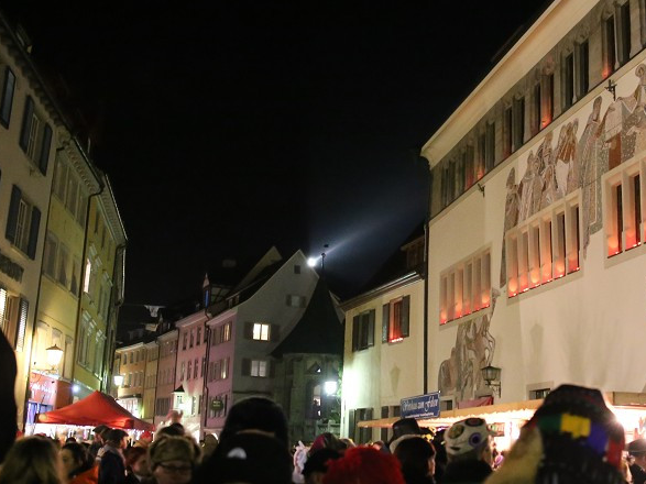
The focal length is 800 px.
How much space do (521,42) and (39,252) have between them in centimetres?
1649

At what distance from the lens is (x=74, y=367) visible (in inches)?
1295

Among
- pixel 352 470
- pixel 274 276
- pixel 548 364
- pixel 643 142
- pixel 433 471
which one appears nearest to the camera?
pixel 352 470

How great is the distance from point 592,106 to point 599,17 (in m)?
2.22

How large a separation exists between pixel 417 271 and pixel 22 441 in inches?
1070

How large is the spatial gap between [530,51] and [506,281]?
6.54 m

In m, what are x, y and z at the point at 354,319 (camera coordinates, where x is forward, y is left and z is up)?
(37.46, -1.52, -3.64)

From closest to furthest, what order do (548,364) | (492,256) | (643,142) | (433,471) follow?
(433,471), (643,142), (548,364), (492,256)

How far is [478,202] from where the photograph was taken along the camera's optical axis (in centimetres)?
2550

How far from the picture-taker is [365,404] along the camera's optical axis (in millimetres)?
34009

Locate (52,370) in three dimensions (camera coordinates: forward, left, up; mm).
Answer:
(26793, 8723, -4176)

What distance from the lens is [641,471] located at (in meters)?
9.07

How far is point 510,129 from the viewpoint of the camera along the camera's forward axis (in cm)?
2347

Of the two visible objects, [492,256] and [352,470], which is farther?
[492,256]

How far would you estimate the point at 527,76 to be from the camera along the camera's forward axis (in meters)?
22.7

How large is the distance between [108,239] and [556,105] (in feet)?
99.9

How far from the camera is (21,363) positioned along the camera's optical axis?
2521 centimetres

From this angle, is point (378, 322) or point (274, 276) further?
point (274, 276)

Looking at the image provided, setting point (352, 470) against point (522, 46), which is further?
point (522, 46)

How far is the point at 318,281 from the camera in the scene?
5844cm

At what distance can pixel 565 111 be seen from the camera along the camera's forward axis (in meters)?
19.6

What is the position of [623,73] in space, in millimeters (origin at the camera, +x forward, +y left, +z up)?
(17010, -6508, 3661)

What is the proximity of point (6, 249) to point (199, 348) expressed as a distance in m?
41.7
